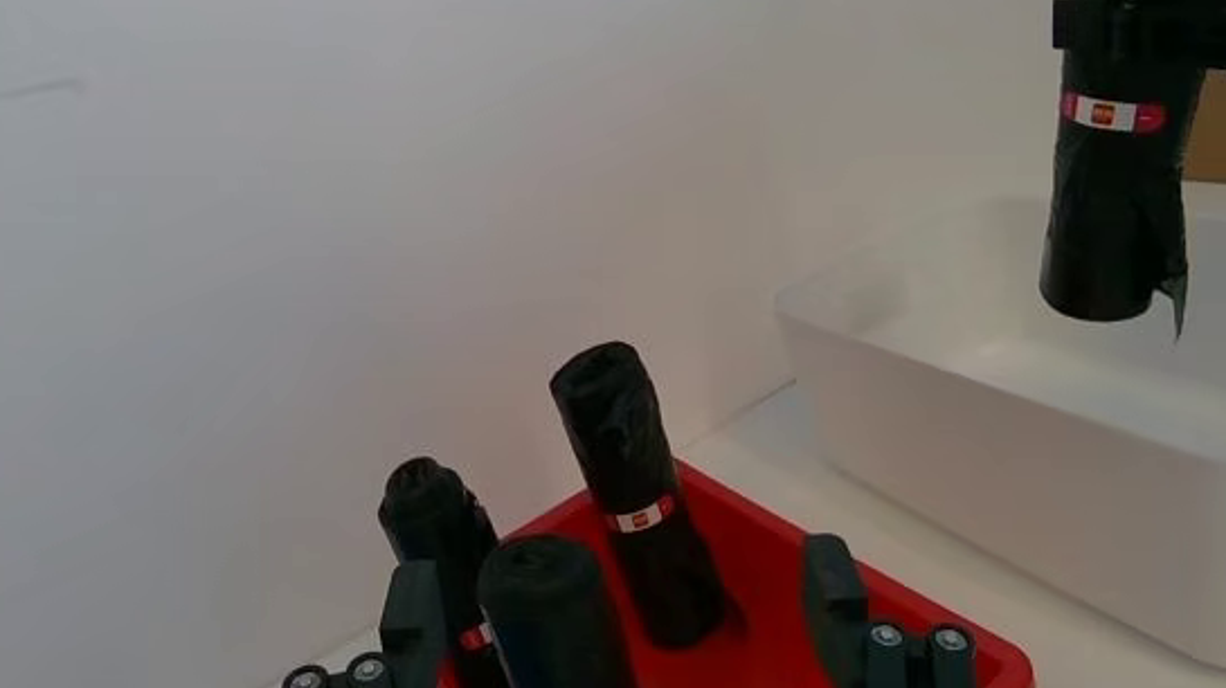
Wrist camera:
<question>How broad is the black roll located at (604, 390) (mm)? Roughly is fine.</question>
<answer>Approx. 39 mm.</answer>
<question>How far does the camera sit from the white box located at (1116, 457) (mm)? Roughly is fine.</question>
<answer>Approx. 343 mm.</answer>
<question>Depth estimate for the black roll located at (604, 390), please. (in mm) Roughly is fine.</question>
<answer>Approx. 393 mm.</answer>
